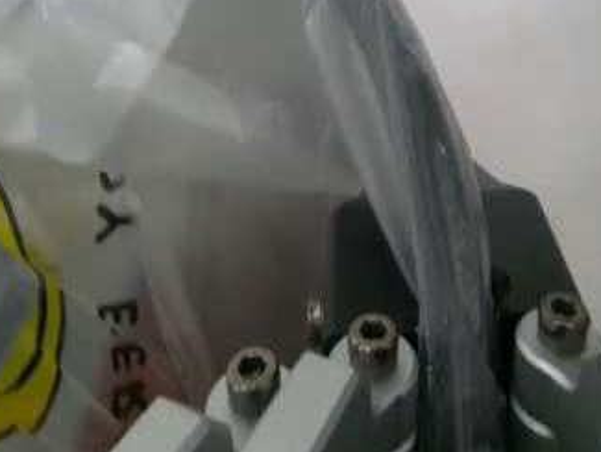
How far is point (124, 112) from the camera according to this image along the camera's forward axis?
0.14 meters

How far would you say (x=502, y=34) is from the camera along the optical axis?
0.42 m

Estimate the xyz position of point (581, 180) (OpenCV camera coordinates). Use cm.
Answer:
(22.5, -2.7, 46.2)

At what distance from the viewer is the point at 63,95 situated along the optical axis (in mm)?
144

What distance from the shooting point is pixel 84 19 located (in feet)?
0.44

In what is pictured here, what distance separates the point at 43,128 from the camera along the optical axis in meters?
0.15

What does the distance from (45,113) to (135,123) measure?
0.03m

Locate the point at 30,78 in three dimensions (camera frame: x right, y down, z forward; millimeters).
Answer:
(-63, -26, 146)

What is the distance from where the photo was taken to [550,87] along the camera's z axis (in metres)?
0.44

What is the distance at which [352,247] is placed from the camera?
0.11 m

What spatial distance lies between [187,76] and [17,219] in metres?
0.09

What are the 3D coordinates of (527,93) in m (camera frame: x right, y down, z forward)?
(0.173, -0.075, 0.440)

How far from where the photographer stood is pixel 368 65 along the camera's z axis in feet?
0.32

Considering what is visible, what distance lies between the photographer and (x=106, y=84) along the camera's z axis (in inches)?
5.41
